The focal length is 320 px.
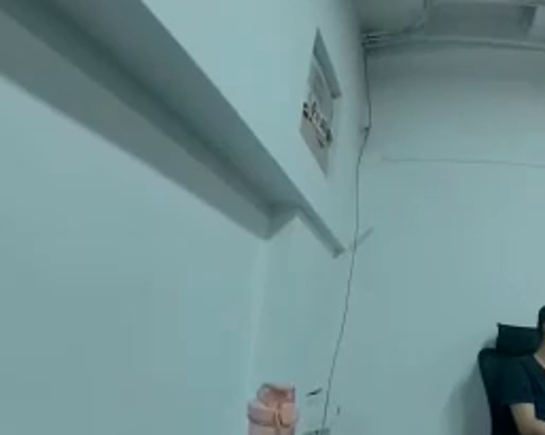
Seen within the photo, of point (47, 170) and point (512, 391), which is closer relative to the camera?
point (47, 170)

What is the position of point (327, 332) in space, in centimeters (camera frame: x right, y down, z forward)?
(28.5, 60.0, 158.9)

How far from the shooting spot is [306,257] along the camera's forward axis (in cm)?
133.5

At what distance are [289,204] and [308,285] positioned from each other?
365mm

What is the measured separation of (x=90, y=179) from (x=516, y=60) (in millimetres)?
2581

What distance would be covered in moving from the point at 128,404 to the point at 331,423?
1.281m

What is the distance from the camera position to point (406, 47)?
2.199m

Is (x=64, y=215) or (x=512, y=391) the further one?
(x=512, y=391)

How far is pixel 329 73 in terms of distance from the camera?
1.556 metres

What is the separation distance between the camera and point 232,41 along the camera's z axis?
0.747 m

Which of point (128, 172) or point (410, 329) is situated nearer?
point (128, 172)

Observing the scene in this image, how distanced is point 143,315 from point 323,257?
40.70 inches

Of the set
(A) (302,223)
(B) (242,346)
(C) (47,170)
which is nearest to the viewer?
(C) (47,170)

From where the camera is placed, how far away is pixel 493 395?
1.011 meters

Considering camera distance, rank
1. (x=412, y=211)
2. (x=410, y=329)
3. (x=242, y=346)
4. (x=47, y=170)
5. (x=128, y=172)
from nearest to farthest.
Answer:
(x=47, y=170), (x=128, y=172), (x=242, y=346), (x=410, y=329), (x=412, y=211)

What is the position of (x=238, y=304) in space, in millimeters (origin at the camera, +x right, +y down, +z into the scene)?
(-120, 287, 1052)

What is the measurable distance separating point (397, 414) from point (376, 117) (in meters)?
1.859

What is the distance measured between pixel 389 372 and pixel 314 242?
81.7 cm

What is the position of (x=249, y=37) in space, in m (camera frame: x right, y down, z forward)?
(-0.068, -0.459, 0.818)

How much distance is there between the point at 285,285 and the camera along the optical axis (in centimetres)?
115.9

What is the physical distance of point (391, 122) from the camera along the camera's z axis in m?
2.045

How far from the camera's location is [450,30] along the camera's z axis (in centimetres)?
203.0

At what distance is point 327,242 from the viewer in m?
1.626
